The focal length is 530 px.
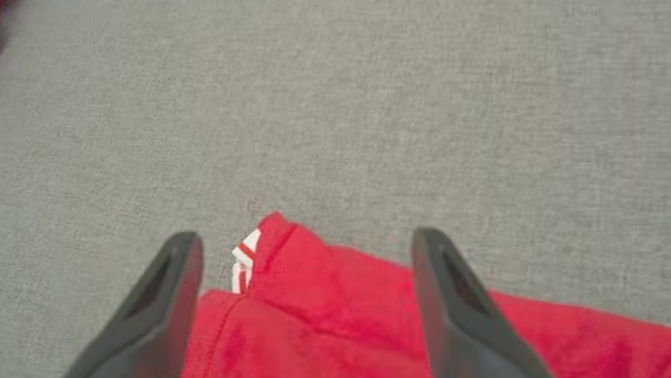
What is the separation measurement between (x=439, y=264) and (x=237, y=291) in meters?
0.163

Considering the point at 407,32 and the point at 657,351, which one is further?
the point at 407,32

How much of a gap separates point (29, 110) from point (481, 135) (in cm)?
32.1

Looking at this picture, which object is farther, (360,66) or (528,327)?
(360,66)

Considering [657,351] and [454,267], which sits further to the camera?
[657,351]

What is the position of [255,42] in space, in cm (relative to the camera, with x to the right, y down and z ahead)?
(-5.1, -9.2, 33.2)

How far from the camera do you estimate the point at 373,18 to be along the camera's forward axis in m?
0.311

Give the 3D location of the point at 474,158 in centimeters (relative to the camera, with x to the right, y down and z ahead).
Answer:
(6.4, -1.4, 25.2)

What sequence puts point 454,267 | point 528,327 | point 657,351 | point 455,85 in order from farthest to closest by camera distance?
point 455,85 → point 528,327 → point 657,351 → point 454,267

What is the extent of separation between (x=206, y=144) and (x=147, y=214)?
5.3 cm

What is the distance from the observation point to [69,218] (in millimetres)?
315

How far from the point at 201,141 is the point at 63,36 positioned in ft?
0.638

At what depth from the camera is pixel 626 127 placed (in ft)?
0.781

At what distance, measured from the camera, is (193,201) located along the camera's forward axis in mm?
290

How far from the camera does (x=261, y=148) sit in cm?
29.2

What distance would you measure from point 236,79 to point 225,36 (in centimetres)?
4.2

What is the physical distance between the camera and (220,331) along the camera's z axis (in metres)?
0.219

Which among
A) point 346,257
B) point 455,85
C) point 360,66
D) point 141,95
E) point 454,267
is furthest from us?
point 141,95

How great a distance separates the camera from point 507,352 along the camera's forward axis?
0.076m

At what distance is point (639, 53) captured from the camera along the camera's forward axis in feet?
0.831

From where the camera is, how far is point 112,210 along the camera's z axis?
1.005 ft

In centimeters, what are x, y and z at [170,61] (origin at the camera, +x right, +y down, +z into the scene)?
(-11.0, -8.5, 34.8)

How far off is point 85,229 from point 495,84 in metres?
0.243
